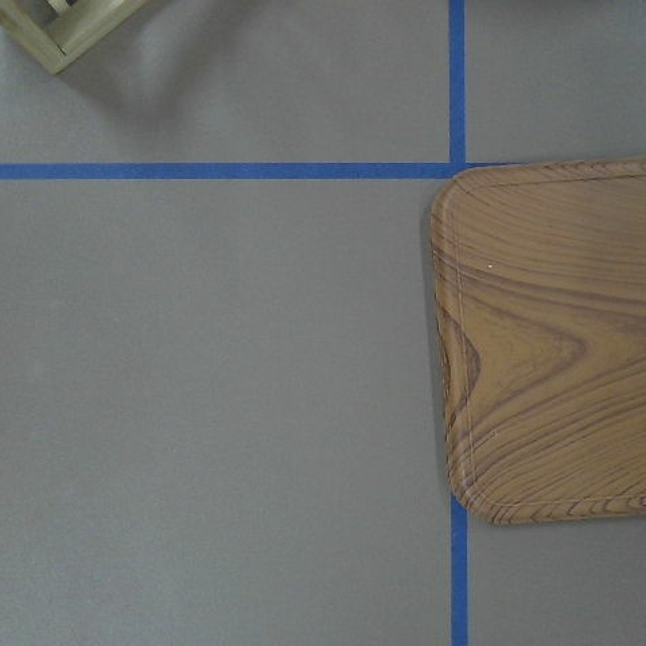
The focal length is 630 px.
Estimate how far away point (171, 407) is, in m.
0.39
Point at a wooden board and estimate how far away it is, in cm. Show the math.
Location: (618, 296)
Edge pixels: (613, 162), (636, 512)
Span in the image = √((636 - 613)² + (512 - 162)²) = 351 px
True span ≈ 21.1 cm
Depth = focal length × true span / span in the image = 630 × 21.1 / 351 = 37.9 cm
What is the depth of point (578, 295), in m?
0.38
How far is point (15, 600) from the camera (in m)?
0.38
